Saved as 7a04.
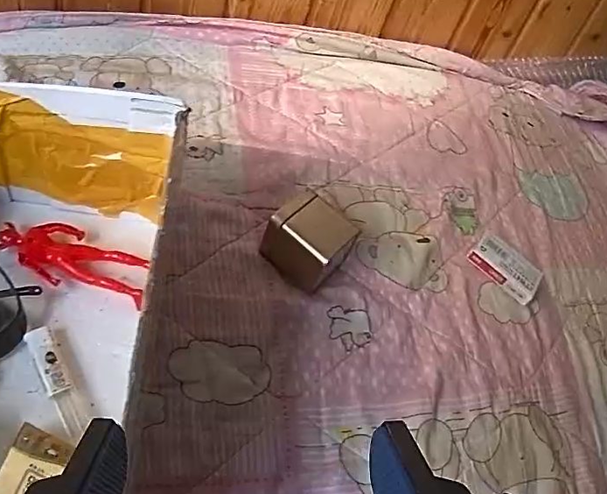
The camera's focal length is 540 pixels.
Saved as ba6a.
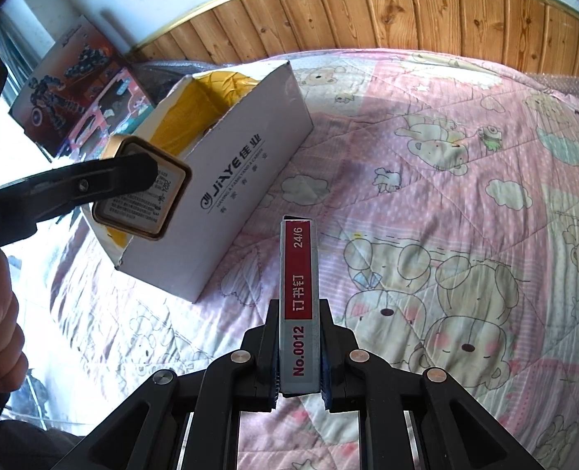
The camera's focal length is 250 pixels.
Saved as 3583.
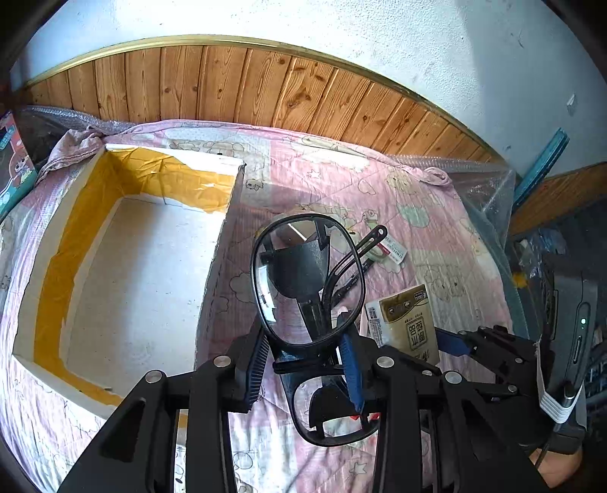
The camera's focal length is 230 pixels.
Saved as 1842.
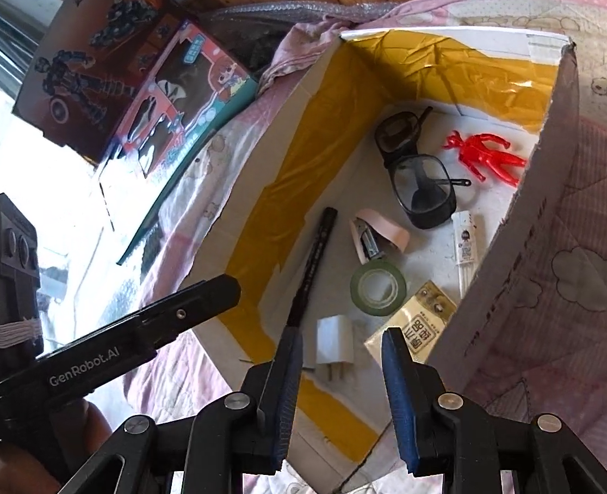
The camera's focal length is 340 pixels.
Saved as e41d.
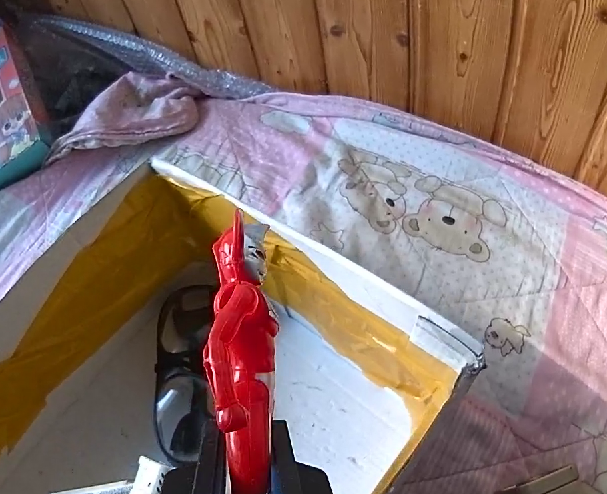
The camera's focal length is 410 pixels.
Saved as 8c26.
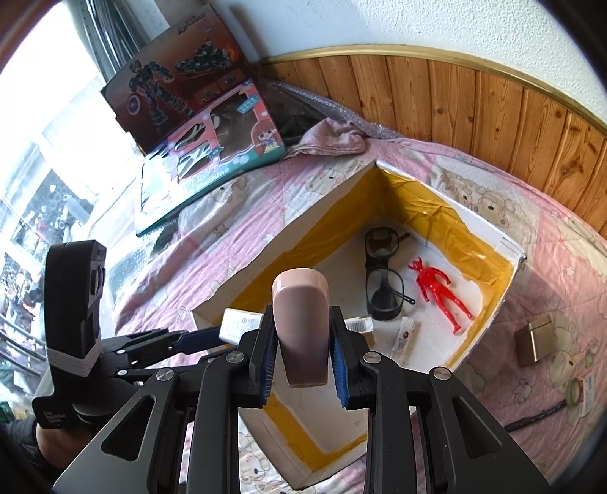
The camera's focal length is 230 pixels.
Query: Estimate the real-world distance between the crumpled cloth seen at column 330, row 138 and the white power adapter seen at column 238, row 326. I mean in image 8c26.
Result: About 469 mm.
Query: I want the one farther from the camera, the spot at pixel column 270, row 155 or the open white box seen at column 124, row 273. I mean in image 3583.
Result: The spot at pixel column 270, row 155.
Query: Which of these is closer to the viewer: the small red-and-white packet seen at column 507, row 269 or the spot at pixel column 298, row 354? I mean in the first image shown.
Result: The spot at pixel column 298, row 354.
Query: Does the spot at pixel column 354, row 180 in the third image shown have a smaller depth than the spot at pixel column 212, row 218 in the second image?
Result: No.
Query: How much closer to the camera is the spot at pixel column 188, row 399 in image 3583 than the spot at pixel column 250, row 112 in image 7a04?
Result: 437 mm.
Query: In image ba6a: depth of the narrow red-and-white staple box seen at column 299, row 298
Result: About 91 mm.
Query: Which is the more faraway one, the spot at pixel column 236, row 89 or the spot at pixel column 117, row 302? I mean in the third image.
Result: The spot at pixel column 236, row 89.
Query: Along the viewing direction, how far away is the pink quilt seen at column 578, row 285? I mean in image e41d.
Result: About 300 mm.
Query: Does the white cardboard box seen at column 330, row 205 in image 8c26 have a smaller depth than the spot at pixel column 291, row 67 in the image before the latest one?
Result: Yes.
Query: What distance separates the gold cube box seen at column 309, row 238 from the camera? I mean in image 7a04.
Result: About 371 mm.
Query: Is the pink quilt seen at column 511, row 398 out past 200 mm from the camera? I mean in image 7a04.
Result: Yes.
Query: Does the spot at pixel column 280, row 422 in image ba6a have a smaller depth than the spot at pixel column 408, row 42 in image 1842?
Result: Yes.
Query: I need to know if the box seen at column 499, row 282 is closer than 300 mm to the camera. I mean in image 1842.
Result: Yes.
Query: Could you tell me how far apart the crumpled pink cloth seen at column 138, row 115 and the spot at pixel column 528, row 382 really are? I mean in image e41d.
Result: About 487 mm.
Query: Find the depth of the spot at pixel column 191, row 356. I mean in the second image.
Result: About 259 mm.
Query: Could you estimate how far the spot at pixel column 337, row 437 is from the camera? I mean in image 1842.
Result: About 203 mm.
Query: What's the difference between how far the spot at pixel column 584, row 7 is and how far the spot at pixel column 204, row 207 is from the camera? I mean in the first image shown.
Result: About 179 mm.
